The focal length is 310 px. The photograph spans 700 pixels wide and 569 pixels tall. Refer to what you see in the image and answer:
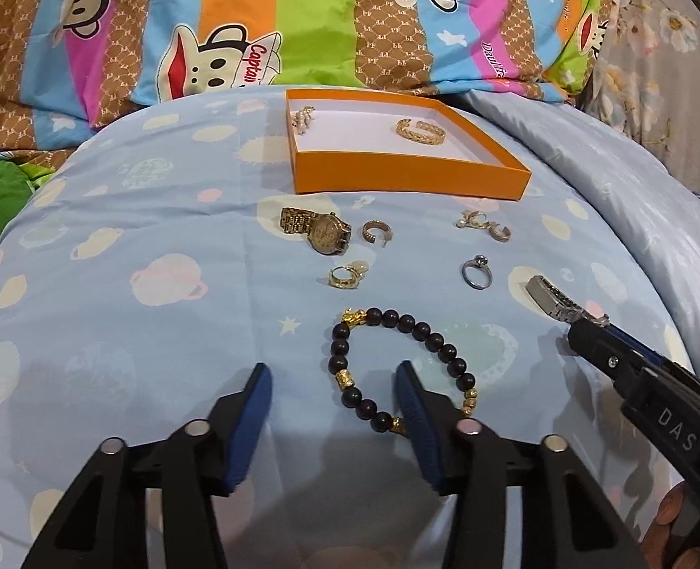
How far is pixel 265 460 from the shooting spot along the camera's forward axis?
0.326ft

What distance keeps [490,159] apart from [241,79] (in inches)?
15.86

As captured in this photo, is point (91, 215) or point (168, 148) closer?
point (91, 215)

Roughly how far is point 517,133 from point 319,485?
510 millimetres

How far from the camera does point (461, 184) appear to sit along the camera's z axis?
23.1 centimetres

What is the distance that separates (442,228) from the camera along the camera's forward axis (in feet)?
0.67

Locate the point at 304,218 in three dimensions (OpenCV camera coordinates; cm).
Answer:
(-2.7, -4.0, 18.2)

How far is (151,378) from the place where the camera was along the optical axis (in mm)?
112

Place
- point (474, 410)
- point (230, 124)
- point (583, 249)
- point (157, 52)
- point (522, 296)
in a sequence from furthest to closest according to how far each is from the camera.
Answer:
point (157, 52) > point (230, 124) > point (583, 249) > point (522, 296) > point (474, 410)

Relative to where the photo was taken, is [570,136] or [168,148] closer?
[168,148]

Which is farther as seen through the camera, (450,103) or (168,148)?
(450,103)

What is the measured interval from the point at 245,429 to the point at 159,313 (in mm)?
90

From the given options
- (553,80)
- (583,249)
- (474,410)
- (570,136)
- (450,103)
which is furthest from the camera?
(553,80)

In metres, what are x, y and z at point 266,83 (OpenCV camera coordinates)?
(-0.127, -0.321, 0.401)

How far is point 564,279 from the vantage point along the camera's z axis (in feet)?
0.62

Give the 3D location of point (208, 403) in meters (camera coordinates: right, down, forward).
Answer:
(-0.058, 0.049, 0.111)

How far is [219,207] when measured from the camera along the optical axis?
0.19 metres

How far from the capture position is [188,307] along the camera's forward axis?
0.458 ft

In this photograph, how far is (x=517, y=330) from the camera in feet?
0.51

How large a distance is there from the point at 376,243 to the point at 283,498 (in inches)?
5.70

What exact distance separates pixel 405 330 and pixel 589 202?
348 mm

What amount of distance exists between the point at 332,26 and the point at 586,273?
1.758ft

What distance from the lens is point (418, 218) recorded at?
0.678 feet
